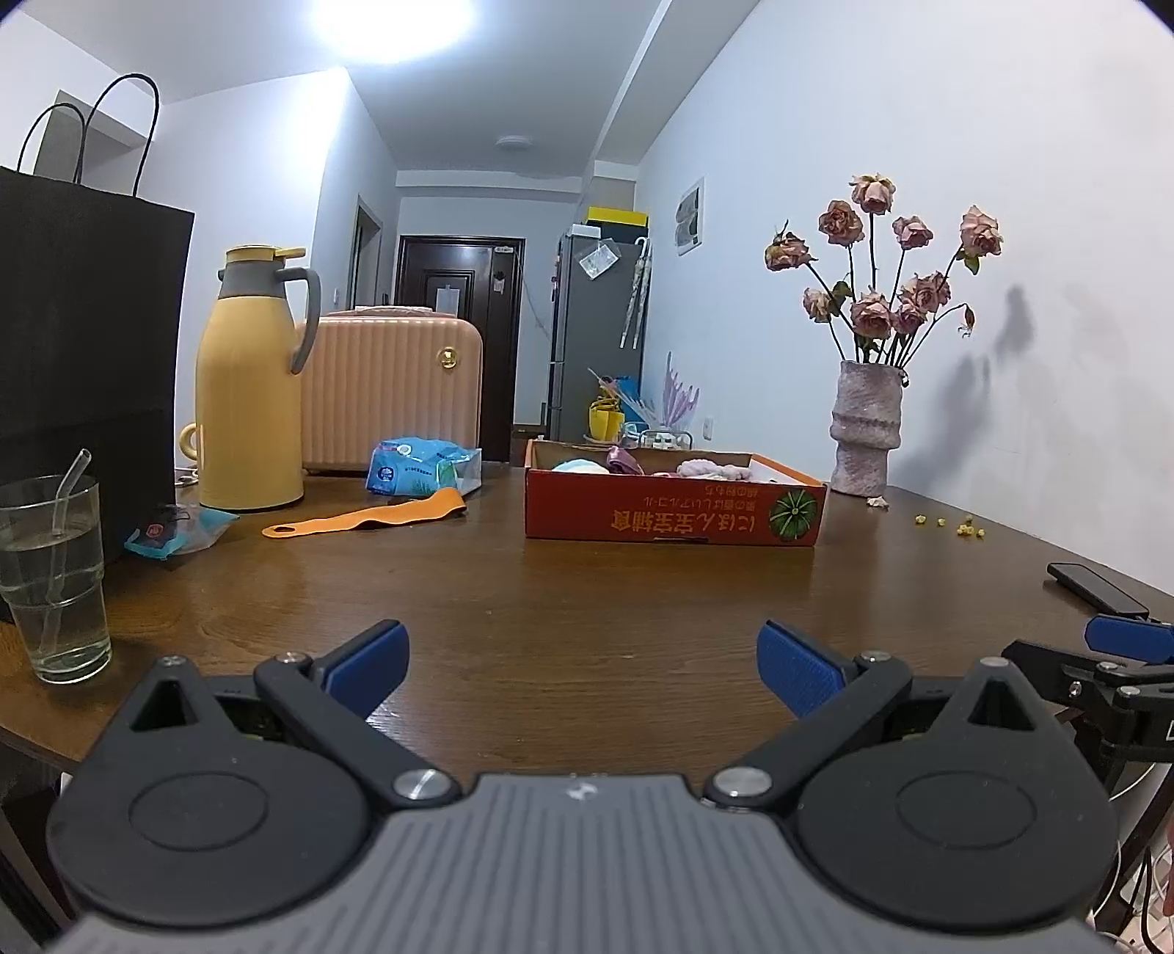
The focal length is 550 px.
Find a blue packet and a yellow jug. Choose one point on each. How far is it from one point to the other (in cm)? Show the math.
Blue packet: pixel (405, 465), depth ≈ 65.3 cm
Yellow jug: pixel (242, 439), depth ≈ 51.8 cm
Gap in the image plane ≈ 15.7 cm
Depth gap = 65.3 − 51.8 = 13.5 cm
Straight-line distance = √(gap in the image plane² + depth gap²) = √(15.7² + 13.5²) = 20.7 cm
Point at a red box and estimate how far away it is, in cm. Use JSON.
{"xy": [780, 508], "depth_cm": 55.3}
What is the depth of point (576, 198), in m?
4.429
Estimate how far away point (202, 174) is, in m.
2.202
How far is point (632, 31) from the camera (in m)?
2.015
